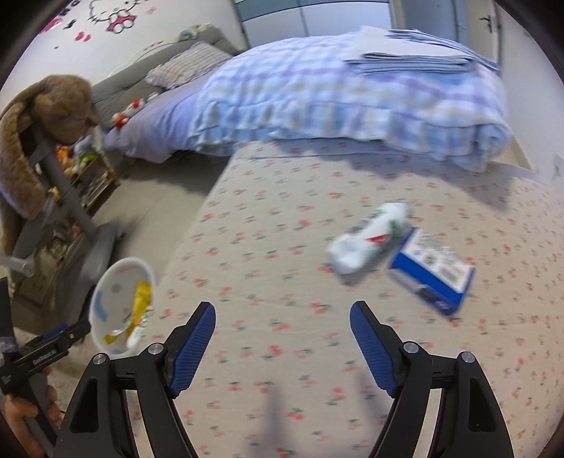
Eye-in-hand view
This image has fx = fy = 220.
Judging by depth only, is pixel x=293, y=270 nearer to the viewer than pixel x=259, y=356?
No

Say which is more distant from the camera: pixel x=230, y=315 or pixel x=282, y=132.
Pixel x=282, y=132

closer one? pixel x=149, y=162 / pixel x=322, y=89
Pixel x=322, y=89

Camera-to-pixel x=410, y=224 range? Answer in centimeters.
24.1 cm

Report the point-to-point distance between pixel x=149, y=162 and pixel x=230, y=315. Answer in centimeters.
157.8 cm

